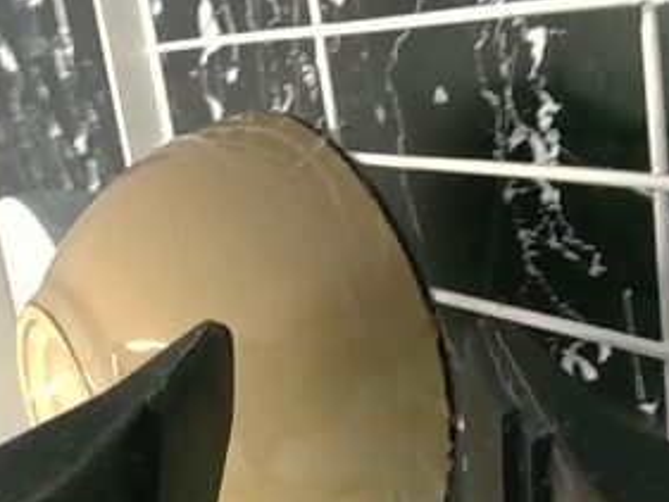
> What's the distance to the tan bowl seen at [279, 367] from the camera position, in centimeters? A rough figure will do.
About 17 cm from the camera.
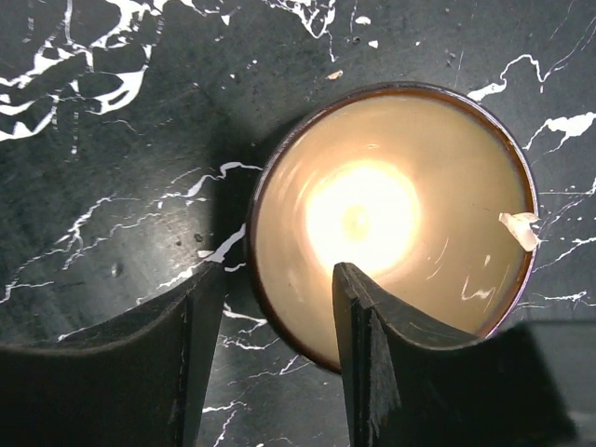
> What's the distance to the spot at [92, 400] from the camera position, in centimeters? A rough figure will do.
About 5 cm from the camera.
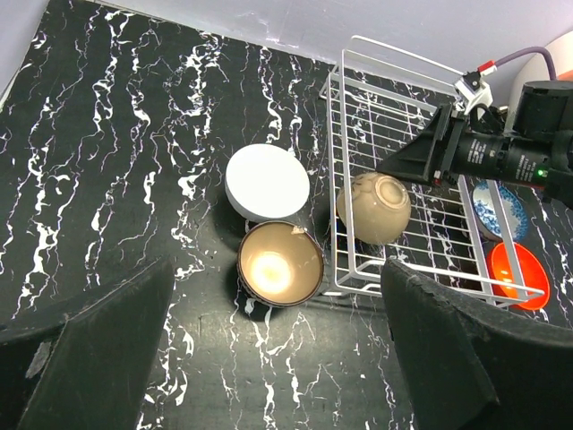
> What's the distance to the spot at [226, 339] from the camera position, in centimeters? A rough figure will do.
About 43 cm from the camera.
